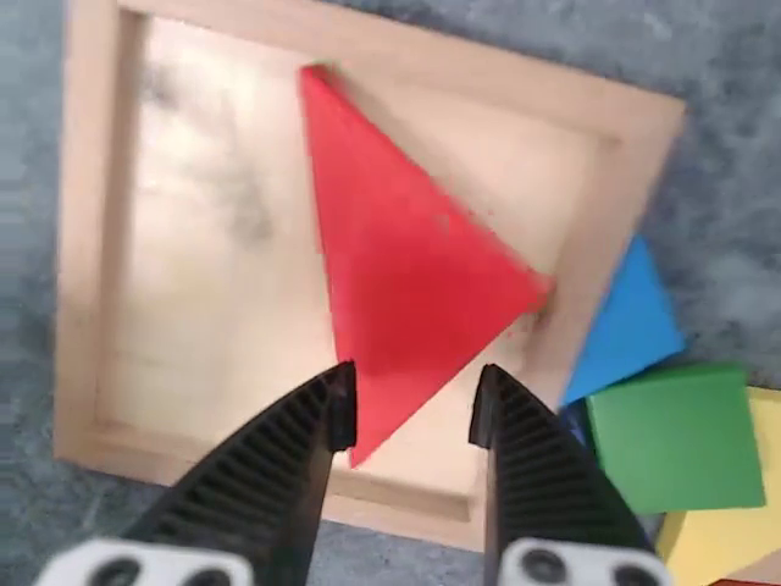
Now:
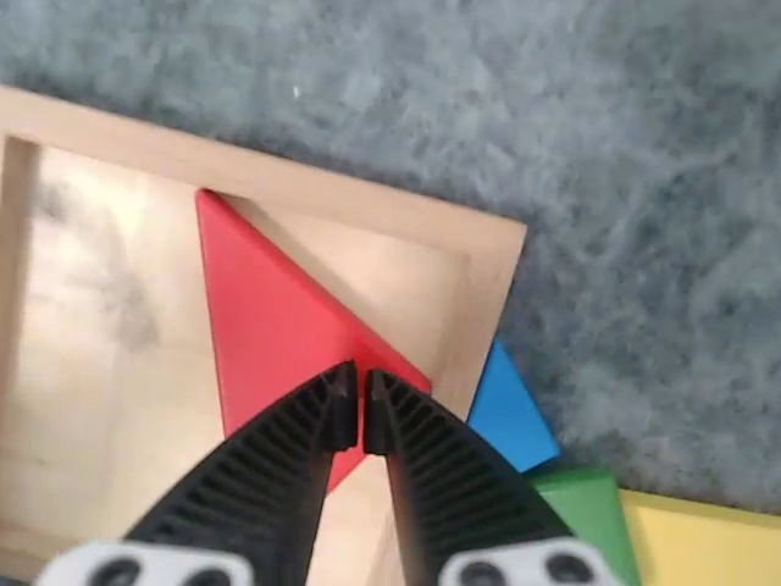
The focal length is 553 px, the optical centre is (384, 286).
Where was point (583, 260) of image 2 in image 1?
[731, 144]
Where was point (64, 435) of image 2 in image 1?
[176, 335]
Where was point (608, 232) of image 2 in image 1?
[761, 112]
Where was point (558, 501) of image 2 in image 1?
[688, 394]
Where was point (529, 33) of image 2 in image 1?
out of view
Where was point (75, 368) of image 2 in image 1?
[187, 266]
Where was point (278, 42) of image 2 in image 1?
out of view
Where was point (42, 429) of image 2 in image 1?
[154, 329]
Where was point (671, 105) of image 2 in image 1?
out of view
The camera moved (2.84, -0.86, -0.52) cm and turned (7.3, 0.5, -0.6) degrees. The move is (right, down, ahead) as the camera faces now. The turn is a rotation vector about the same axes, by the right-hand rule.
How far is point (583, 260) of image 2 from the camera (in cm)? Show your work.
Same point in image 1: (731, 144)
Lens distortion: small
With the camera's turn undone = (731, 144) rotated by (-7.3, -0.5, 0.6) degrees = (717, 221)
Parallax in x = 717 − 583 = 134 px
Pixels from centre = 717 − 384 = 333 px
Depth = (focal length × move right − pixels from centre × move ahead) / parallax = (553 × 2.84 − 333 × (-0.52)) / 134 = (1570.52 − (-173.16)) / 134 = 1743.68 / 134 = 13.0 cm
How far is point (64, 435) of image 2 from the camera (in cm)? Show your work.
Same point in image 1: (176, 335)
Lens distortion: small
With the camera's turn undone = (176, 335) rotated by (-7.3, -0.5, 0.6) degrees = (165, 405)
Parallax in x = 165 − 64 = 101 px
Pixels from centre = 165 − 384 = -219 px
Depth = (focal length × move right − pixels from centre × move ahead) / parallax = (553 × 2.84 − (-219) × (-0.52)) / 101 = (1570.52 − 113.88) / 101 = 1456.64 / 101 = 14.4 cm
